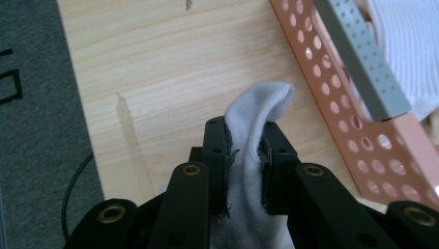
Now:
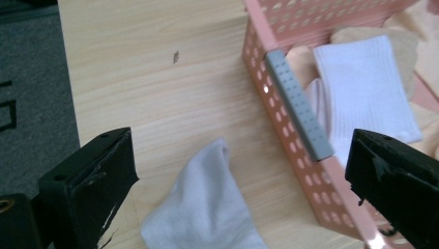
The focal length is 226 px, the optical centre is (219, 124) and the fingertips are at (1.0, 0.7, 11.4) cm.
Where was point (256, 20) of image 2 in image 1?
out of view
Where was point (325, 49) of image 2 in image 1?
out of view
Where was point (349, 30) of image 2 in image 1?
out of view
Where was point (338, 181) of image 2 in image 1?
[414, 145]
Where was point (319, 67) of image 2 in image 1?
[370, 8]
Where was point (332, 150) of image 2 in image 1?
[409, 106]
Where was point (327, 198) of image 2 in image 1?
[381, 167]
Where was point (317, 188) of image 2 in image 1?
[366, 155]
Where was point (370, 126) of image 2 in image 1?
[434, 80]
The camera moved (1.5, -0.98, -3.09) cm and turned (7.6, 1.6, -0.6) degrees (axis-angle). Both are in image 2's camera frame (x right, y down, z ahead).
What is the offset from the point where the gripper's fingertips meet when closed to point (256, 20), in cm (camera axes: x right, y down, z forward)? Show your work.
In image 1: out of view, so can't triangulate
Depth by eye: about 16.3 cm
Right of the camera = (x - centre x) * depth / focal length = (256 - 219) * 16.3 / 226 = 2.7 cm
Down from the camera = (y - centre y) * depth / focal length = (20 - 124) * 16.3 / 226 = -7.5 cm
Offset = (right, down, depth) - fingertips = (2.7, -7.5, 16.3) - (1.0, 0.7, 11.4) = (1.7, -8.2, 4.9) cm
Between the fingers? no
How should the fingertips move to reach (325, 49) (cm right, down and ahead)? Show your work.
In image 1: out of view, so can't triangulate
Depth by eye: about 21.7 cm
Right of the camera: about 10.3 cm
Down from the camera: about -7.3 cm
Offset = (right, down, depth) - fingertips = (10.3, -7.3, 21.7) - (1.0, 0.7, 11.4) = (9.3, -8.0, 10.3) cm
Between the fingers? no
